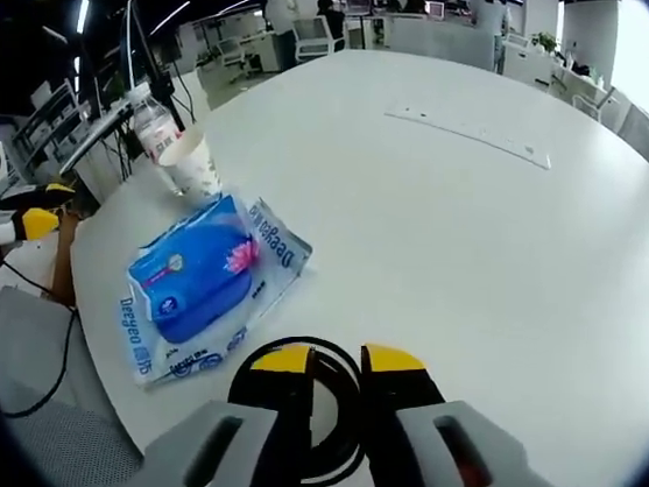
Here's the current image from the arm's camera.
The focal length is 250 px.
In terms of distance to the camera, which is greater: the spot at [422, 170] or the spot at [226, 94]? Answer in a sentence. The more distant is the spot at [226, 94].
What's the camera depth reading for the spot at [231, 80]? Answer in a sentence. I'd estimate 12.0 feet.
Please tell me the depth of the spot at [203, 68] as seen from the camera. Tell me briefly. Approximately 11.6 feet.
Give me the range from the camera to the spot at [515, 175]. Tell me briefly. About 0.8 feet.
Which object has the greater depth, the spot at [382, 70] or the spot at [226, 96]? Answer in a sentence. I'd go with the spot at [226, 96].
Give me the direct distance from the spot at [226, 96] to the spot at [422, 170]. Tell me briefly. approx 12.7 feet
